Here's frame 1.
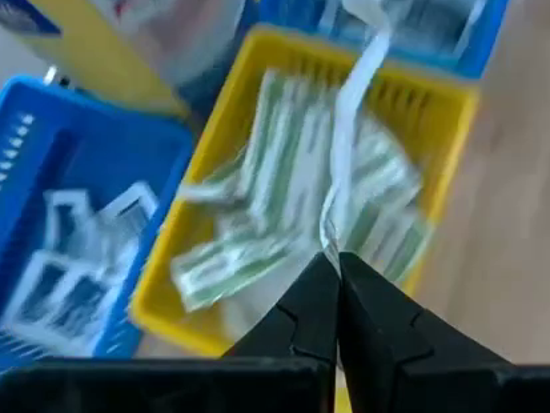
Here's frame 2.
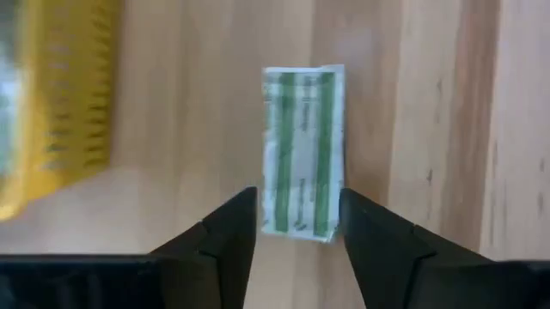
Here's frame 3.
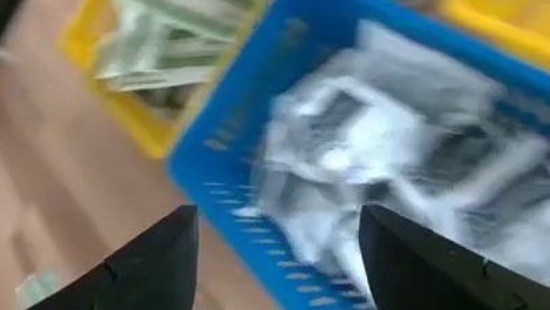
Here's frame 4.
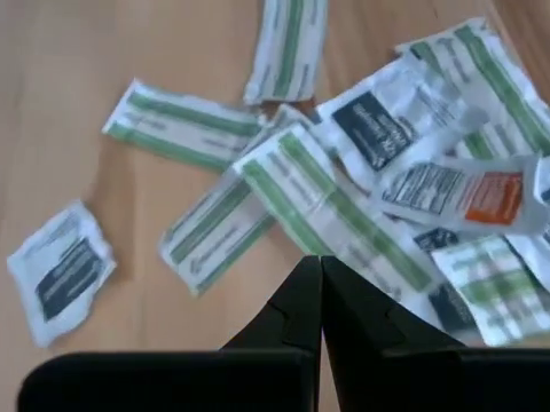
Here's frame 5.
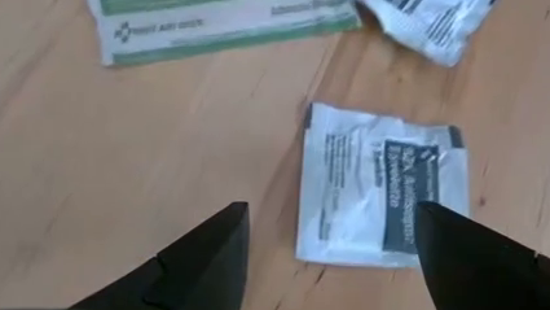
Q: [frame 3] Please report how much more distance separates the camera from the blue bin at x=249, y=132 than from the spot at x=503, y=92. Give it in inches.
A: 2.9 inches
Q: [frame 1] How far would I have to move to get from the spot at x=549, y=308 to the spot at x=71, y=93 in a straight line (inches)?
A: 10.7 inches
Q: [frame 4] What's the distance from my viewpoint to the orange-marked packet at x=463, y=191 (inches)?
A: 5.3 inches
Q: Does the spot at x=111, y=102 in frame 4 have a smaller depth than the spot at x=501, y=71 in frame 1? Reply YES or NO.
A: YES
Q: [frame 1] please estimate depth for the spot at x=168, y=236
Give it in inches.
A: 8.0 inches
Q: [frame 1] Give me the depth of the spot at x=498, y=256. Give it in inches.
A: 8.8 inches
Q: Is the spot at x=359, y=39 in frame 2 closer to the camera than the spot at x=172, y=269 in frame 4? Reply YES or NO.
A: YES
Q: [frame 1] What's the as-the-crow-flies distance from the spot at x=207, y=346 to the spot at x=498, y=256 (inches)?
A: 6.2 inches
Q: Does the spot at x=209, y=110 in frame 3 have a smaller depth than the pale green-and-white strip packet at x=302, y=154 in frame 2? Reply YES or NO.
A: NO
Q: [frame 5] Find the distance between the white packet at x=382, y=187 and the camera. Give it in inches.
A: 5.2 inches
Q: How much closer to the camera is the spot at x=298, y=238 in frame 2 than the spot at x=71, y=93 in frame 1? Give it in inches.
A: 3.3 inches
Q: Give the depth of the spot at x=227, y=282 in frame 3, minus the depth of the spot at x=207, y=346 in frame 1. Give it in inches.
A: 2.4 inches
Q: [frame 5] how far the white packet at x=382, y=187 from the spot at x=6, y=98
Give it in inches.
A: 4.5 inches
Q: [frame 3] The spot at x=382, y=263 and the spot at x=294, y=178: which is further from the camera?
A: the spot at x=294, y=178
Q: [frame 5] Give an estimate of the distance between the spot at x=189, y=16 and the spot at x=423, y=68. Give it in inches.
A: 3.3 inches
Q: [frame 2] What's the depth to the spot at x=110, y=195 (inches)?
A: 6.1 inches
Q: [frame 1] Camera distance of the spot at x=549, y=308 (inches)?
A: 8.4 inches
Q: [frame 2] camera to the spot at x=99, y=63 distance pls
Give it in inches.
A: 5.7 inches
